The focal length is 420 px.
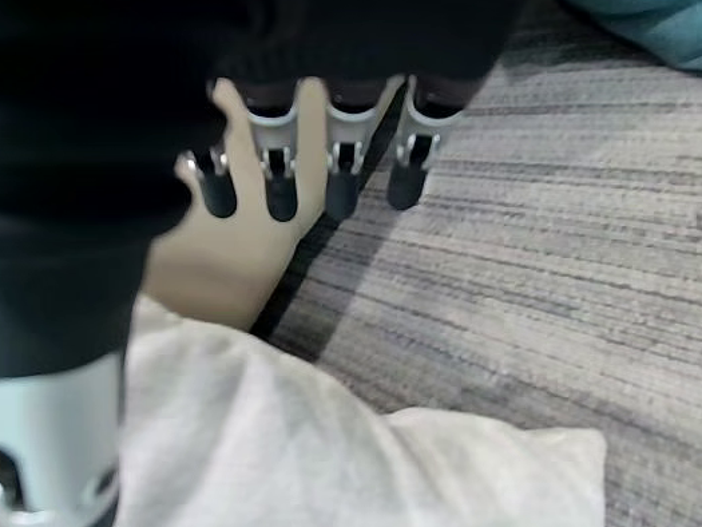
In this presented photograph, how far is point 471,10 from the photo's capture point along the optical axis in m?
0.066

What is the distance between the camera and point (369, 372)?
1.227 feet

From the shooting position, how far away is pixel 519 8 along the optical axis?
6.9 cm

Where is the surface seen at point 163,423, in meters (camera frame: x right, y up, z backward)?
(-0.068, -0.058, -0.145)

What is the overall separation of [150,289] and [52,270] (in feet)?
0.919

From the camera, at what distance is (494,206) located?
1.351 feet

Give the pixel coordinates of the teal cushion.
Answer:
(667, 3)

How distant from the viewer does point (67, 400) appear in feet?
0.190

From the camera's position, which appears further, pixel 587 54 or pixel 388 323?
pixel 587 54

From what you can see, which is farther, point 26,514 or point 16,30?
point 26,514

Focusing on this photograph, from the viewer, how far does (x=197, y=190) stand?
0.302 meters

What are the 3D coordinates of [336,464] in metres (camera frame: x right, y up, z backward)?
(-0.006, -0.079, -0.161)

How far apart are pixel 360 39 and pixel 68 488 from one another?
0.085 metres

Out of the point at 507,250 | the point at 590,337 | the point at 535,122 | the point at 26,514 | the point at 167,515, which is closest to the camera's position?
the point at 26,514

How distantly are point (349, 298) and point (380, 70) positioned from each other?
36.7cm

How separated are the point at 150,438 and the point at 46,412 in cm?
9.6

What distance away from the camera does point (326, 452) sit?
162 millimetres

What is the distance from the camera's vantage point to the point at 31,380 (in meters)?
0.054
